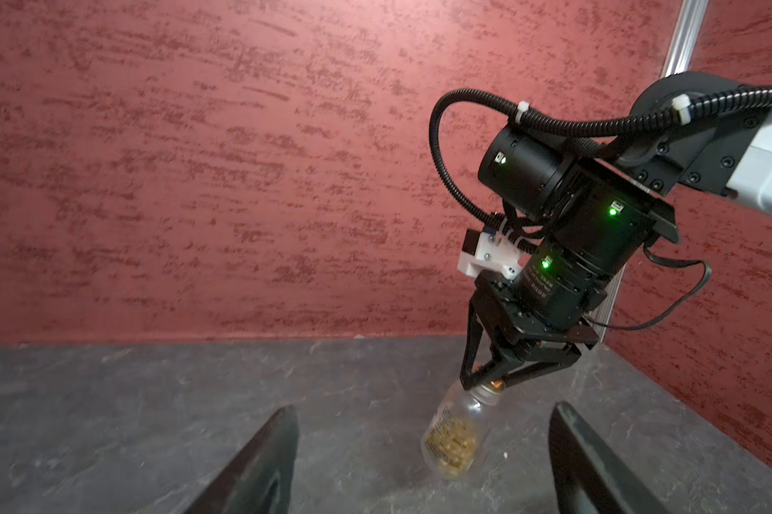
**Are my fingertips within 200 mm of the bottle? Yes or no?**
No

